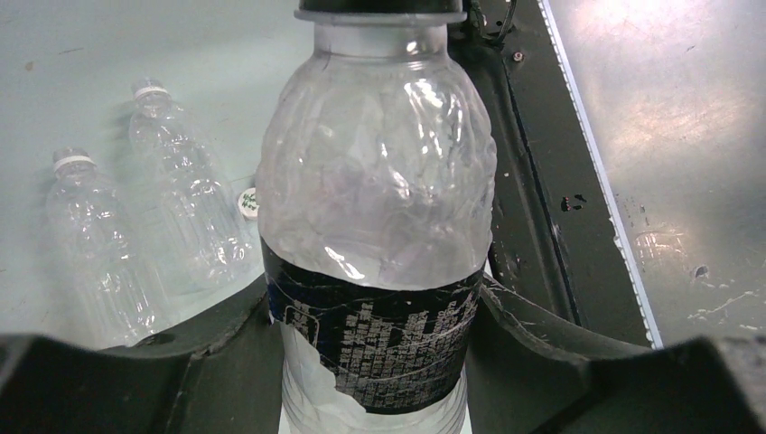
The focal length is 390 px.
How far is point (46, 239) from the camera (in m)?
0.38
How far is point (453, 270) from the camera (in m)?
0.08
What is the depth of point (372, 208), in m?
0.07
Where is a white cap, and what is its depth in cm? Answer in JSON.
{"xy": [246, 202], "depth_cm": 37.6}
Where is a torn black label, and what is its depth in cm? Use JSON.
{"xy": [387, 334], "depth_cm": 7.8}
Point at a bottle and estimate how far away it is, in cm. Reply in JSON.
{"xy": [376, 175], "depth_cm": 6.9}
